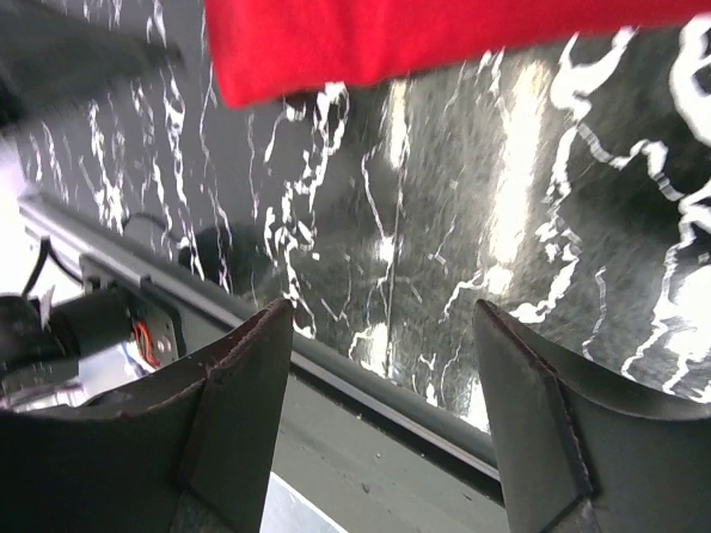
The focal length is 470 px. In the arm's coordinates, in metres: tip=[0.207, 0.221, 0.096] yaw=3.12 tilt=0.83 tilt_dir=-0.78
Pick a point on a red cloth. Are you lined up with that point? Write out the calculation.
Red cloth: at (293, 24)
Going straight down, the gripper lands at: (500, 245)
Gap right in the image ≈ -0.106 m
Gap up in the image ≈ 0.098 m
Image right, in the arm's axes = (cos(yaw), sin(yaw)) = (cos(3.12), sin(3.12)) = (-1.000, 0.022)
Image up, in the arm's axes = (-sin(yaw), cos(yaw)) = (-0.022, -1.000)
Move = gap right × image right + gap up × image up = -0.106 × (-1.000, 0.022) + 0.098 × (-0.022, -1.000) = (0.104, -0.100) m
Target = tip + move = (0.207, 0.221) + (0.104, -0.100) = (0.311, 0.121) m
Length of the move = √(0.104² + (-0.100)²) = 0.144 m
Lined up (within 0.02 m)? 0.144 ≥ 0.02, so no
